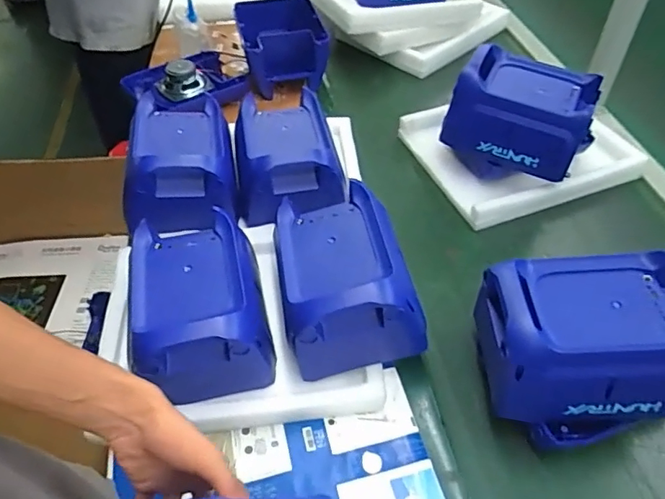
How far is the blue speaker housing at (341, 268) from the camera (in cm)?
64.5
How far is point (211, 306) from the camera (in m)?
0.580
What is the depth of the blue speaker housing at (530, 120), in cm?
84.8
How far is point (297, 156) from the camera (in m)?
0.775
